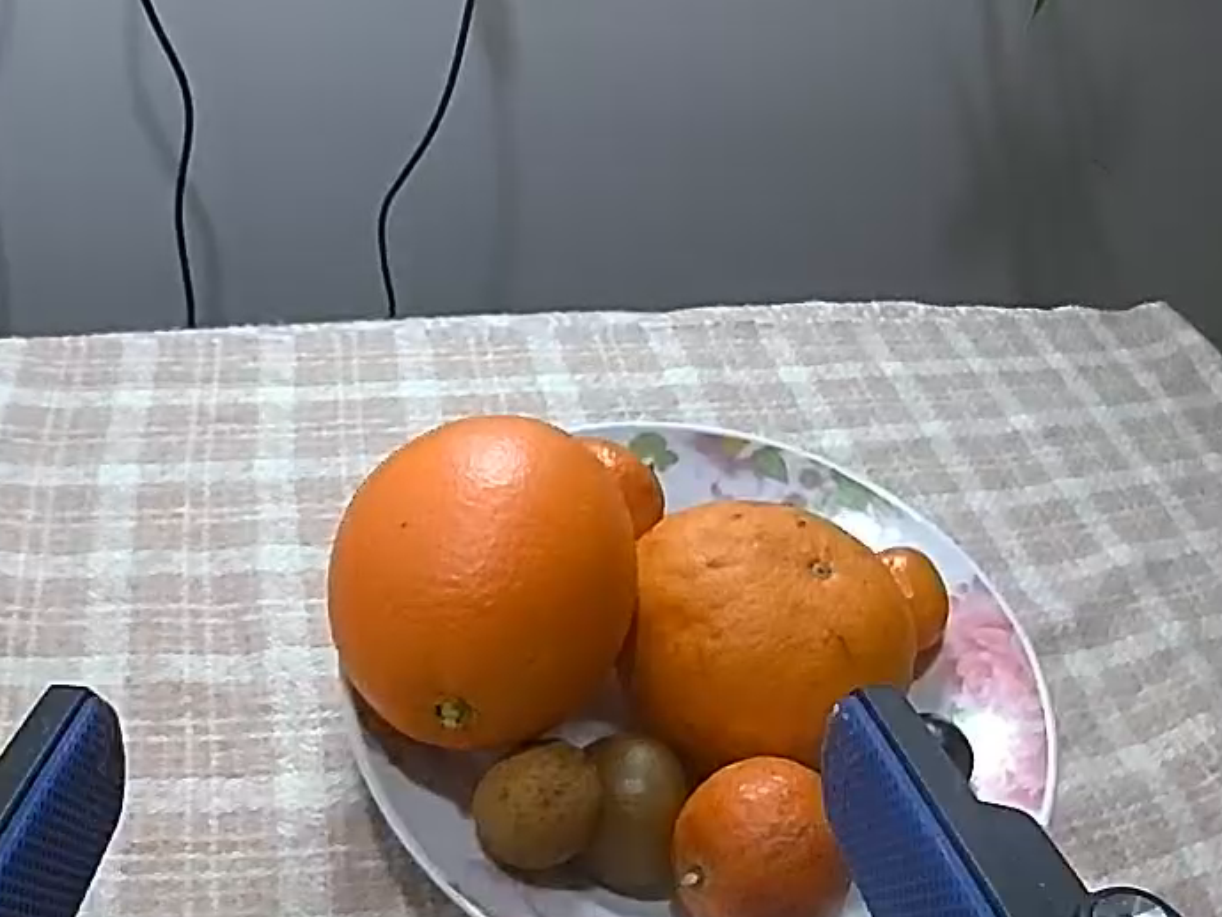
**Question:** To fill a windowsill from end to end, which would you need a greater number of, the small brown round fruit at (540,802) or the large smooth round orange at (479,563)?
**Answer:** The small brown round fruit

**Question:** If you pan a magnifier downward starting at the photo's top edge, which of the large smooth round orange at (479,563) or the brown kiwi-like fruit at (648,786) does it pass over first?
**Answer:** The large smooth round orange

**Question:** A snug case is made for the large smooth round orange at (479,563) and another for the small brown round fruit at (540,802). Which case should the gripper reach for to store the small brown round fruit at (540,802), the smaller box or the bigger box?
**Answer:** The smaller box

